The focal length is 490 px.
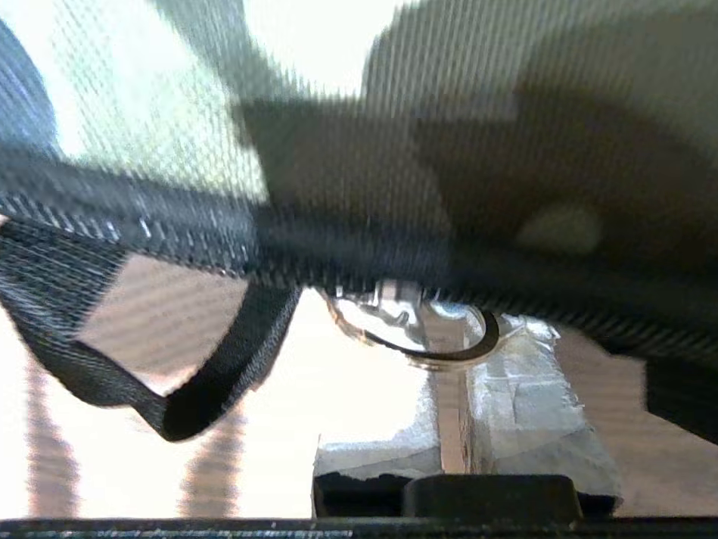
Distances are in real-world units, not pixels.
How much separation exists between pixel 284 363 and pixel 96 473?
0.415ft

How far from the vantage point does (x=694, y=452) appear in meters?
0.225

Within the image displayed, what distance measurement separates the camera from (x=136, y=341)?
0.829 feet

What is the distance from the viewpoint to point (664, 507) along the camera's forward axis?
22.9cm

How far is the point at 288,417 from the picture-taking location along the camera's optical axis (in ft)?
0.817

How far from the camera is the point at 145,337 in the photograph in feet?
0.825

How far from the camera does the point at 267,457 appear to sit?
0.255 metres

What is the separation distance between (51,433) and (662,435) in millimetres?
316

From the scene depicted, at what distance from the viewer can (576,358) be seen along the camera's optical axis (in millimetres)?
223

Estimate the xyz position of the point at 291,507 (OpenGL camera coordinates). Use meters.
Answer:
(-0.036, -0.126, -0.258)

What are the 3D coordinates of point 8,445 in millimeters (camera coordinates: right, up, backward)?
(-191, -96, -275)

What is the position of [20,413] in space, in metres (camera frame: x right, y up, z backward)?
(-0.182, -0.077, -0.270)

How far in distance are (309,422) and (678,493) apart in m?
0.189

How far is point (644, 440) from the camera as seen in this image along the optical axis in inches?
8.94

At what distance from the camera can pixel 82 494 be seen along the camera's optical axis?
275mm

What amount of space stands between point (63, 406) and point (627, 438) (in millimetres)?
290
